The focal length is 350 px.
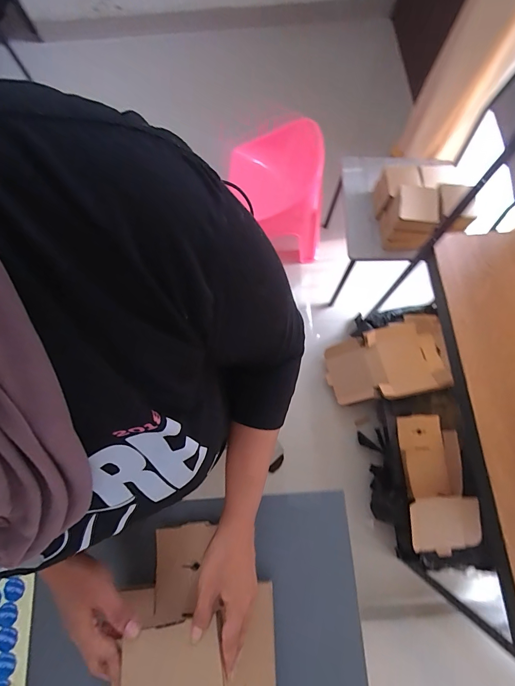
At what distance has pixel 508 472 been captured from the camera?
2.344 feet

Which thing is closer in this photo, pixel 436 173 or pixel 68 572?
pixel 68 572

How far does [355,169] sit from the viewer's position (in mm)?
1163

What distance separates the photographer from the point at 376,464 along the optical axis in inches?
49.51

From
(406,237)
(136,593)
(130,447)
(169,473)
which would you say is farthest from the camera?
(406,237)

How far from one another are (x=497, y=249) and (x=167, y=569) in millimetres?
926

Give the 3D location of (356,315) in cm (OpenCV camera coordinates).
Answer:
(40.6, -11.5, 142.8)

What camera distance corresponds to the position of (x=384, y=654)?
91.0 cm

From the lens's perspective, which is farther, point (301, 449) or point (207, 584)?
point (301, 449)

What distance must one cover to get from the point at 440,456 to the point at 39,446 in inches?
50.45

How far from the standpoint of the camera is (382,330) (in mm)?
1310

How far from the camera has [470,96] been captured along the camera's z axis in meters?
1.150

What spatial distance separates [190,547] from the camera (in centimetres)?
48.5

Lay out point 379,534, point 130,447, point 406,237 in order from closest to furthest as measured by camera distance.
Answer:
point 130,447
point 406,237
point 379,534

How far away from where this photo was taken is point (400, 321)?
130.8 centimetres

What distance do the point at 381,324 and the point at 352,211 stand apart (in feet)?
1.407

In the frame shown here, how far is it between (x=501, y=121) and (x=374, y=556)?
1455mm

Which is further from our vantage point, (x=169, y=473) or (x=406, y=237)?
(x=406, y=237)

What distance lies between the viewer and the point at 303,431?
135.3 cm

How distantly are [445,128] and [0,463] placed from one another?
1527 millimetres

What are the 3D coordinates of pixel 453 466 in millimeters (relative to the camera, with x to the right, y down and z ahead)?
(652, 411, 1159)

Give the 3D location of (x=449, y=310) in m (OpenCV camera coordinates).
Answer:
(0.453, -0.076, 0.821)

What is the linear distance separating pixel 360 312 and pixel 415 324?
8.33 inches
